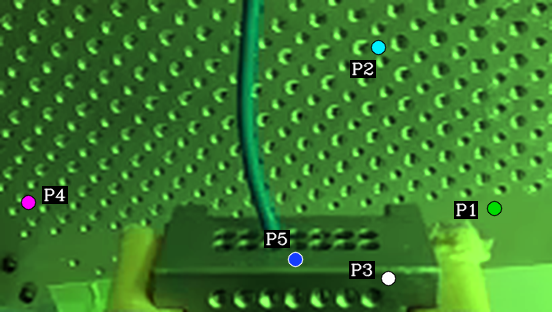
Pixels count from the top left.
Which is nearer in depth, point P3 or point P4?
point P3
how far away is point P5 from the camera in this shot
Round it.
12 centimetres
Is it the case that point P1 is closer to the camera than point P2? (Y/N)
N
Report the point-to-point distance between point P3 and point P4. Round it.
43 centimetres
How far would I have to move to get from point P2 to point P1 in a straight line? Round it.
14 centimetres
